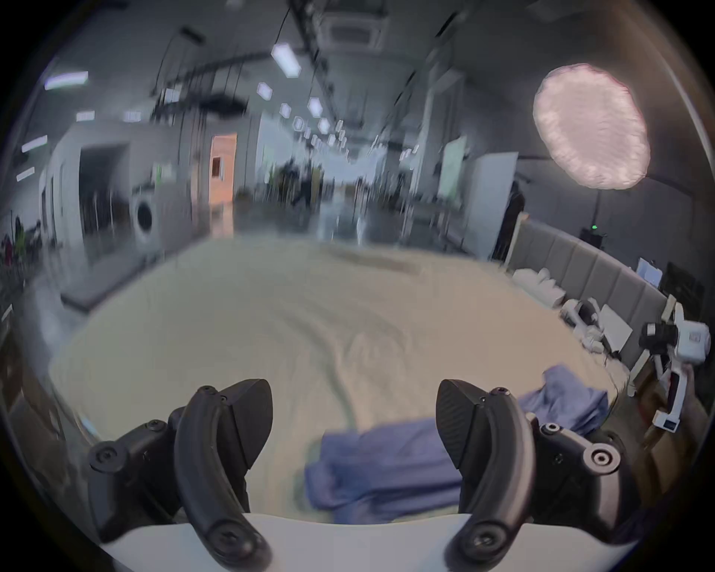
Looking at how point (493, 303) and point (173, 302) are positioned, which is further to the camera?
point (493, 303)

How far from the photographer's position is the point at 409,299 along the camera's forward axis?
0.637 meters

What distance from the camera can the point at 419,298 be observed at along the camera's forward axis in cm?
65.1

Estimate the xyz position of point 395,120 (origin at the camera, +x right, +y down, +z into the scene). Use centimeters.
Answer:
(128.0, -563.4, 566.5)

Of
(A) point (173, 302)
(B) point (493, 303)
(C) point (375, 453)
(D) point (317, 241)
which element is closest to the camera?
(C) point (375, 453)

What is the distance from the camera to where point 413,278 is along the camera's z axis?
792 millimetres

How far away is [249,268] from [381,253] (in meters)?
0.614

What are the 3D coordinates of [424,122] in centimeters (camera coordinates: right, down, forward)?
(195.3, -484.3, 479.4)

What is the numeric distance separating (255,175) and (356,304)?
7051mm

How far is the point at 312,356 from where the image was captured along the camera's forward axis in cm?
38.6

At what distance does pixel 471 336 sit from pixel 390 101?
8070 mm

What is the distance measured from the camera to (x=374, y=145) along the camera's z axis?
6.072 metres

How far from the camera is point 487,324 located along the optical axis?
0.560m

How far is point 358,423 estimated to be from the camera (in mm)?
273

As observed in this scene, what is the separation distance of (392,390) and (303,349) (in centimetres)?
18.8

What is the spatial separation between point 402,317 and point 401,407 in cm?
27.0

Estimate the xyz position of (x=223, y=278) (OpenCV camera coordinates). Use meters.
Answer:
(-0.443, -0.027, 0.608)

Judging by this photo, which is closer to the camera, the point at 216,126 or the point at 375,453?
the point at 375,453

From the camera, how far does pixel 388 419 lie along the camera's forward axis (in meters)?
0.284

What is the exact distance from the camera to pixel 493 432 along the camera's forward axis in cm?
5.1

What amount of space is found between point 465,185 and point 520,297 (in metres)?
3.754

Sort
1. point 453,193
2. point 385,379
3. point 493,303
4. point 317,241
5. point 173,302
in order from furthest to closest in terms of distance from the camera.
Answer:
point 453,193 > point 317,241 > point 493,303 > point 173,302 > point 385,379

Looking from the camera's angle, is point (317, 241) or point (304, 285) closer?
point (304, 285)
